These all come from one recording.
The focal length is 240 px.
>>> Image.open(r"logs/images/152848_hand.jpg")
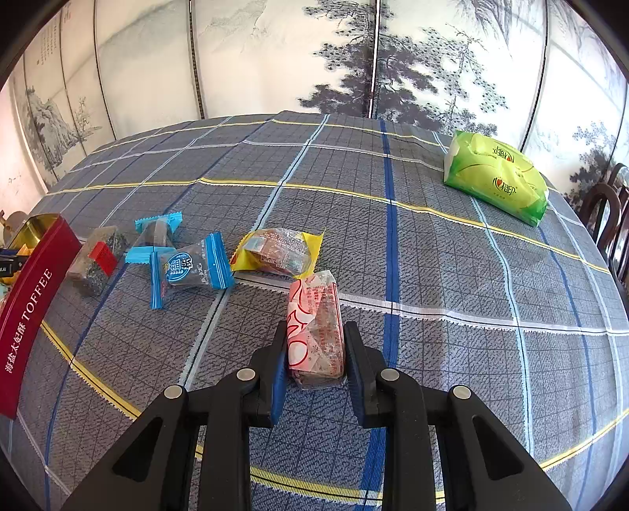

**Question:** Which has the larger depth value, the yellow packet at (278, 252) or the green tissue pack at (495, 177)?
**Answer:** The green tissue pack.

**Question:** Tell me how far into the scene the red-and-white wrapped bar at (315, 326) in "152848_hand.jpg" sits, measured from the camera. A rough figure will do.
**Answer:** 10 centimetres.

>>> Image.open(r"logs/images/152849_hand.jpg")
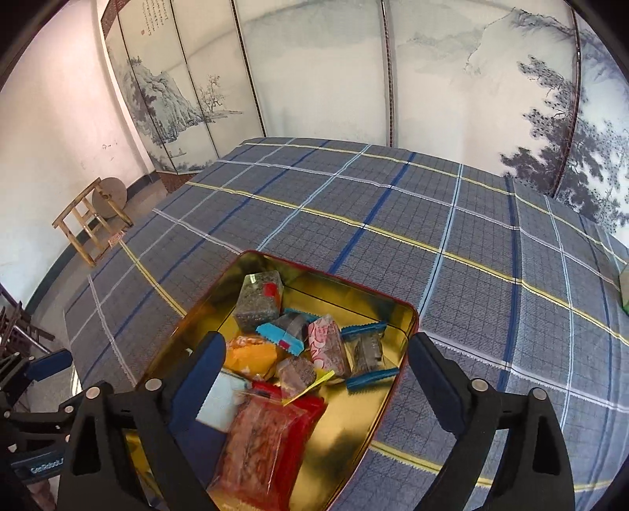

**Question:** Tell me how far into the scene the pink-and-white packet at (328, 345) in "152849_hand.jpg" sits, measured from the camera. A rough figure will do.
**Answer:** 18 centimetres.

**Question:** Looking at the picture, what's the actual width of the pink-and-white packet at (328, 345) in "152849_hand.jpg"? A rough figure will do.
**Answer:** 3 centimetres.

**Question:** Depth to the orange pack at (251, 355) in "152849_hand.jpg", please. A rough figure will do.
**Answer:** 18 centimetres.

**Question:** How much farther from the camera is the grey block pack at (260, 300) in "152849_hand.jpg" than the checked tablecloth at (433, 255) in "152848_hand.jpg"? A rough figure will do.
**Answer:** 4 centimetres.

